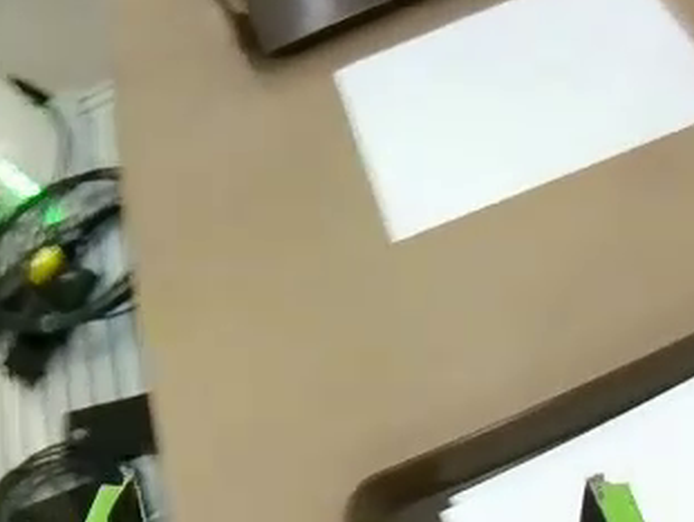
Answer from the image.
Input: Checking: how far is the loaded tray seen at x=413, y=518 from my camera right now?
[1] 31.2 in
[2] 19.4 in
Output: [2]
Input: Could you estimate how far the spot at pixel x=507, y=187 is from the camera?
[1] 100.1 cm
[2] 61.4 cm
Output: [2]
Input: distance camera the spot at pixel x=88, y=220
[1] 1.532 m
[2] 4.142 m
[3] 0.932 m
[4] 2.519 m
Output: [3]
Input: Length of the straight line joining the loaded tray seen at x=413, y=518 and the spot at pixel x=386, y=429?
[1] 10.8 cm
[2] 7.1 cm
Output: [2]
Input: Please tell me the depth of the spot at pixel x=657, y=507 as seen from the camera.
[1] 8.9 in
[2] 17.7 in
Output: [2]
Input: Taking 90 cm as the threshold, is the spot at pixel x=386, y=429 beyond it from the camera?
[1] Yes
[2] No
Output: [2]
